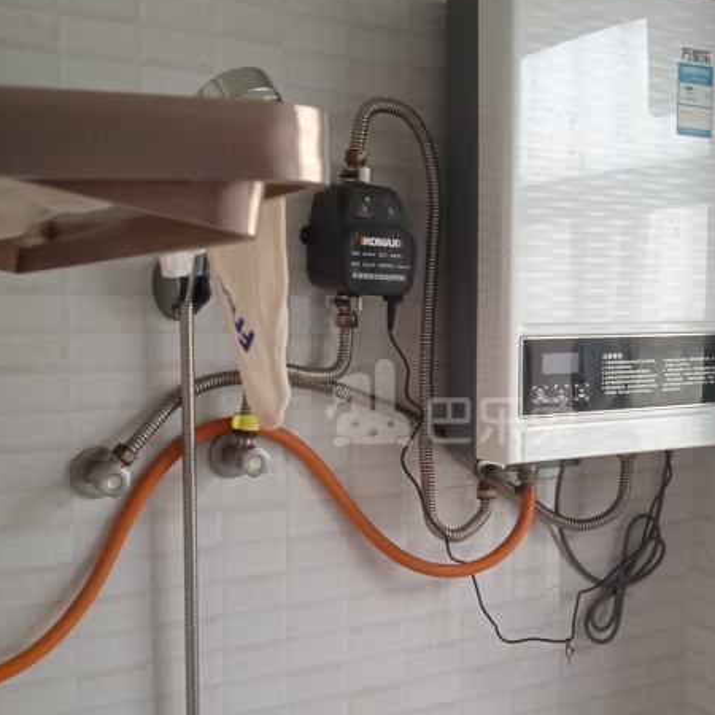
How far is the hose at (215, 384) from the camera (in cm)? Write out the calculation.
Opposite edges: (113, 448), (353, 342)
True size ≈ 26.7 cm
Apparent size = √((353 − 113)² + (448 − 342)²) = 262 px
Focal length ≈ 1030 px
Distance = focal length × true size / apparent size = 1030 × 26.7 / 262 = 105.0 cm
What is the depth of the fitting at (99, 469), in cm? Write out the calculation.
Opposite edges: (68, 472), (131, 473)
True size ≈ 6.2 cm
Apparent size = √((131 − 68)² + (473 − 472)²) = 63 px
Distance = focal length × true size / apparent size = 1030 × 6.2 / 63 = 101.4 cm
